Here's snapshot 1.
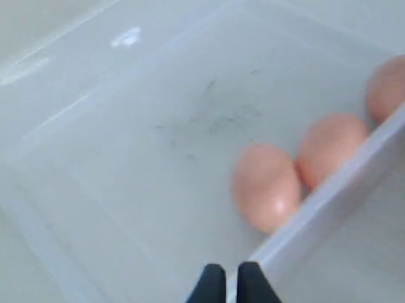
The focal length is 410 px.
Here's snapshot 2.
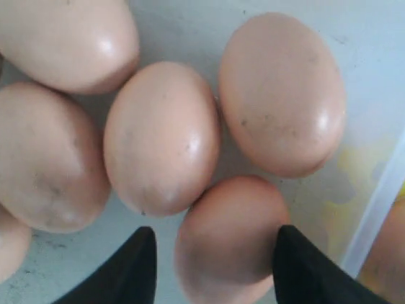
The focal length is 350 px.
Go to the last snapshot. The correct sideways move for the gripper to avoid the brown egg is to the left.
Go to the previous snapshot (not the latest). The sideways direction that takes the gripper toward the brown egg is right.
